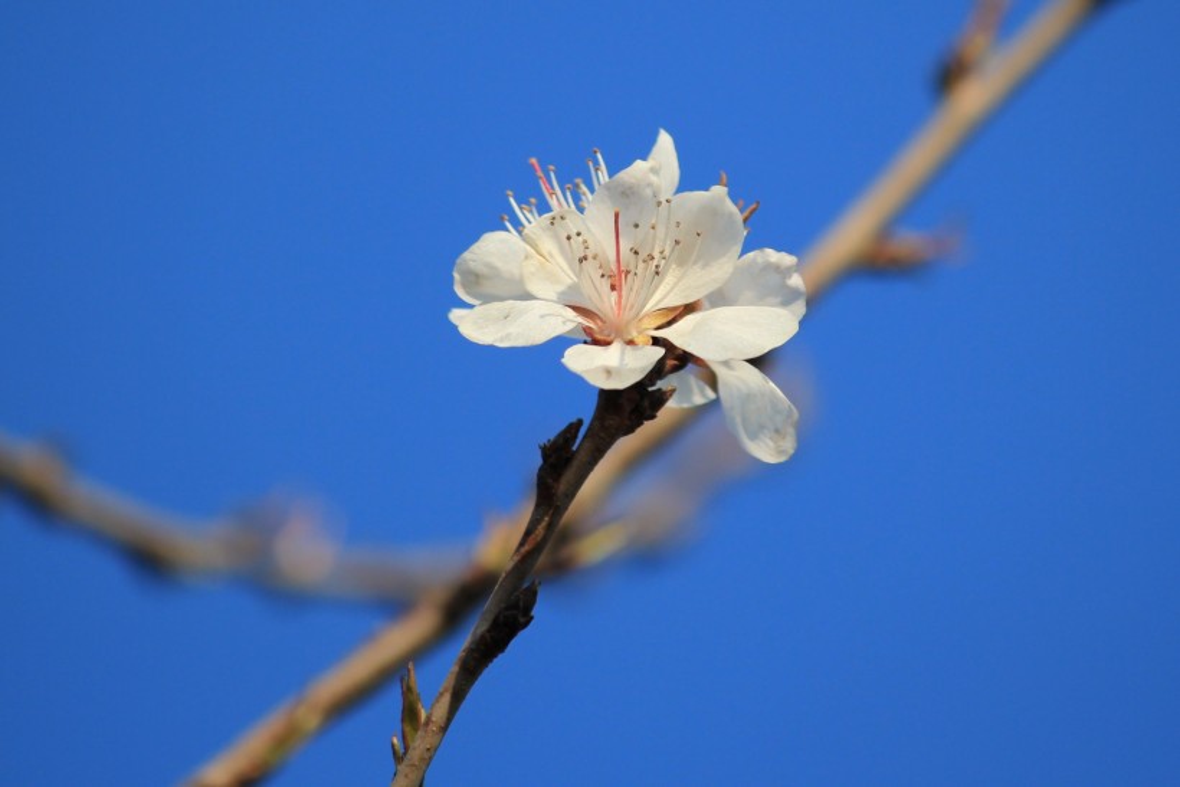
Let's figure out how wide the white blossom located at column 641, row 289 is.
28 mm
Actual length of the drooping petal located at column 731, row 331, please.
12 mm
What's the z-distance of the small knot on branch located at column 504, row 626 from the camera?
140 mm
